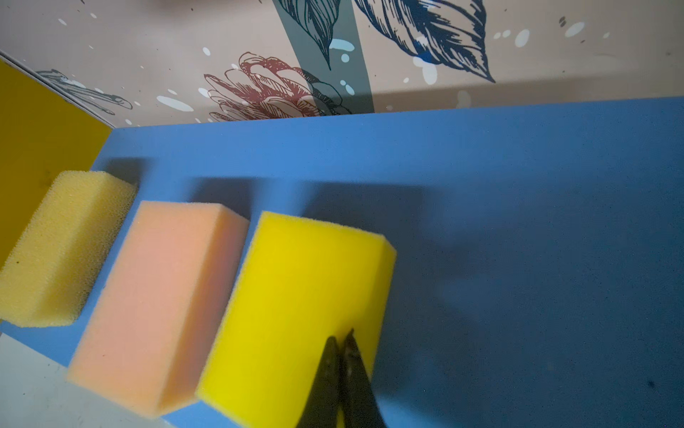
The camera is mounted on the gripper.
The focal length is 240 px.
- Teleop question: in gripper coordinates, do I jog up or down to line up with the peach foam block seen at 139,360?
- Down.
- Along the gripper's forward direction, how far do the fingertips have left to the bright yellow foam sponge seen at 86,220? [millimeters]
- 104 millimeters.
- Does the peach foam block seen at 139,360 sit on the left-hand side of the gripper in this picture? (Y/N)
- Y.
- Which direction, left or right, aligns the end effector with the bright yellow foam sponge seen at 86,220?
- Left.
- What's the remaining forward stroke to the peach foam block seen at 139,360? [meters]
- 0.016 meters.
